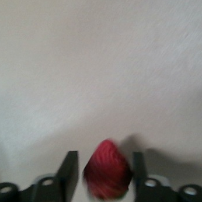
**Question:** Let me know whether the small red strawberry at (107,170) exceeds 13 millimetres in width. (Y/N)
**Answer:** Y

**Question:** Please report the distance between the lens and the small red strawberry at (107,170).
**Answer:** 143 millimetres.

